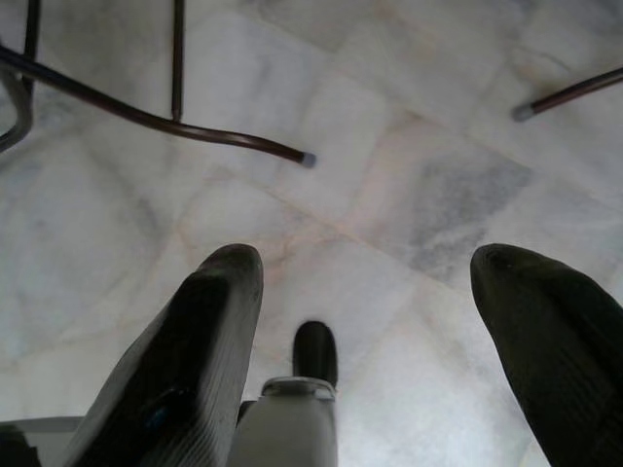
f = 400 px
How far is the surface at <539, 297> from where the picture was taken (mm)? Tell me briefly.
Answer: The depth is 71 millimetres.
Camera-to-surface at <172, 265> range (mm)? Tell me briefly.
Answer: 696 millimetres, roughly.
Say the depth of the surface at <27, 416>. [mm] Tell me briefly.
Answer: 677 millimetres, roughly.
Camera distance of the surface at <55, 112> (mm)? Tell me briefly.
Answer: Roughly 833 millimetres from the viewpoint.
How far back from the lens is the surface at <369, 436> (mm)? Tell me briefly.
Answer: It's roughly 621 millimetres from the lens.
